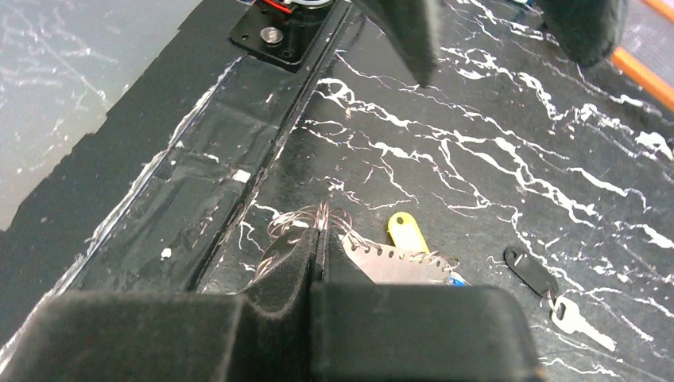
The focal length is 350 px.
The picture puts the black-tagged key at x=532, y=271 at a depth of 0.269 m.
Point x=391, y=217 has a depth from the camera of 0.262 m.
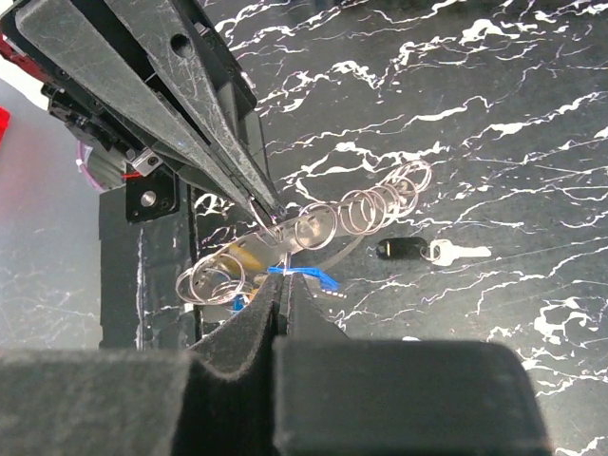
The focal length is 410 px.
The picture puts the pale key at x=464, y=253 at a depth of 0.377 m.
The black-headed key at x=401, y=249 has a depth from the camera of 0.393 m.
